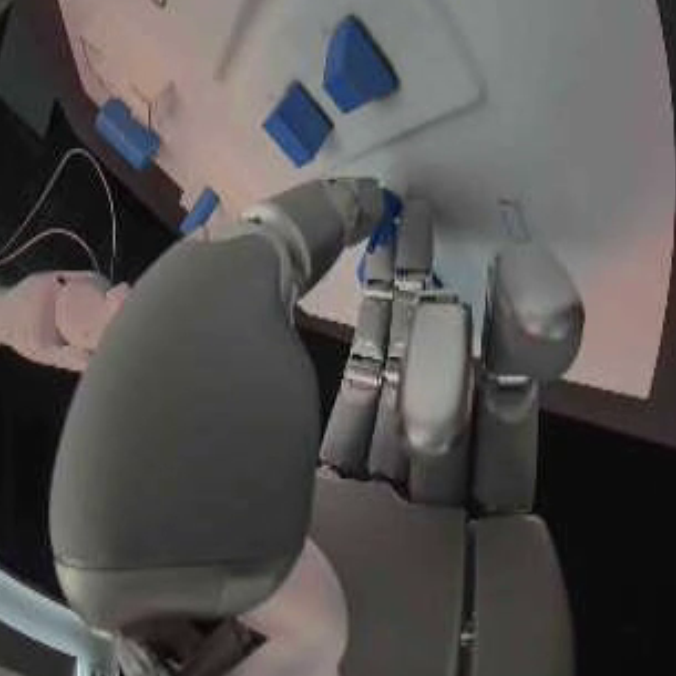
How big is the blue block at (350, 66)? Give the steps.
Physical size ≈ 2.0 cm
Opposite edges: (331, 39), (374, 101)
Size in the image = √((374 - 331)² + (101 - 39)²) = 75 px
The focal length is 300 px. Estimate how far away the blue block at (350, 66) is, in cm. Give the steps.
Distance from the camera = focal length × physical size / size in the image = 300 × 2.0 / 75 = 8.0 cm
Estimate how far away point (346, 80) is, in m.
0.075
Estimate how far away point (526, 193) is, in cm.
8.9
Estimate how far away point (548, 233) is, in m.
0.094
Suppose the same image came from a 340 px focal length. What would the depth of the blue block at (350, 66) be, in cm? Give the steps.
Distance from the camera = focal length × physical size / size in the image = 340 × 2.0 / 75 = 9.1 cm
